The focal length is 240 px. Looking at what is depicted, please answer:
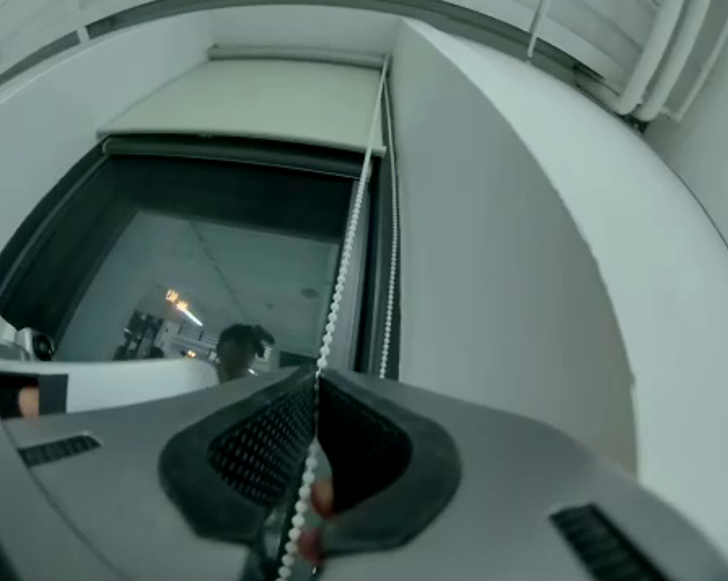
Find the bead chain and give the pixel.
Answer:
(346, 256)

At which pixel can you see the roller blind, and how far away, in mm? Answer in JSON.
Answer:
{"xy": [254, 93], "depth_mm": 485}

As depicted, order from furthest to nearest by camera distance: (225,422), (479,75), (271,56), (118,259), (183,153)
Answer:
(271,56)
(183,153)
(118,259)
(479,75)
(225,422)

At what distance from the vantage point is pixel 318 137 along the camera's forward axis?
1.408 feet

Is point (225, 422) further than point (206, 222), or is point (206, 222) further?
point (206, 222)

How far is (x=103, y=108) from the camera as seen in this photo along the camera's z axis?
29.5 cm

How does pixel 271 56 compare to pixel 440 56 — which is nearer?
pixel 440 56

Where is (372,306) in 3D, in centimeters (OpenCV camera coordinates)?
(1.0, 2.1, 31.9)

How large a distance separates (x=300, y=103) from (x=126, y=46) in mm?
553

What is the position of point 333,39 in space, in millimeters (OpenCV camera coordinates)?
(-72, -943, 639)

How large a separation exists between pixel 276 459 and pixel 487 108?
23.5cm

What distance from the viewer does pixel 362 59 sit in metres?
0.69

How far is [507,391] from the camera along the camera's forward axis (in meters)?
0.12

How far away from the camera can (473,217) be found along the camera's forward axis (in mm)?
170

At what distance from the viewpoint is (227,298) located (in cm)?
31.5

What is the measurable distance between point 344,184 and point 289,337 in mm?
311

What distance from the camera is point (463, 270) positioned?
7.08 inches

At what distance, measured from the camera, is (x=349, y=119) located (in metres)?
0.49

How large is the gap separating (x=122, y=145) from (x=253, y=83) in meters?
0.42
